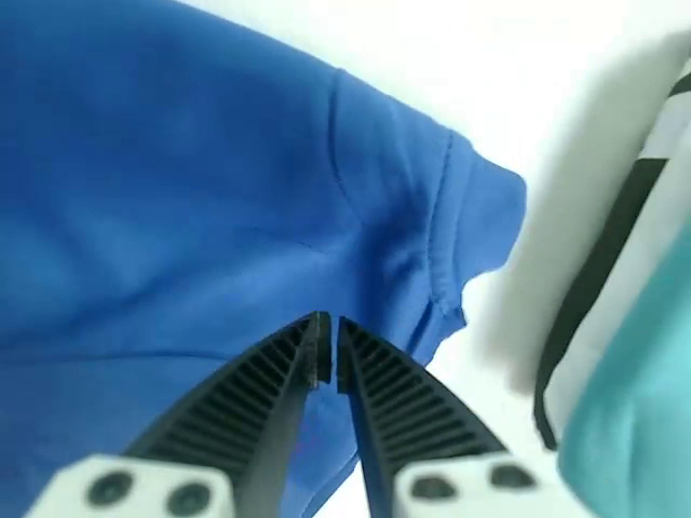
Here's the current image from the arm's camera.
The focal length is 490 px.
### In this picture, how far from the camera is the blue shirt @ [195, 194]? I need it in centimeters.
16.3 centimeters

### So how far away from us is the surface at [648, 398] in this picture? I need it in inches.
5.1 inches

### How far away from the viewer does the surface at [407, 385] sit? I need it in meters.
0.101 meters

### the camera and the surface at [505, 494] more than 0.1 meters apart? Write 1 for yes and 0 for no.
0

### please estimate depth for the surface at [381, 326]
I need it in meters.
0.166 meters

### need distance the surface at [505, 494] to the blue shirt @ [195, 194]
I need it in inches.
5.2 inches

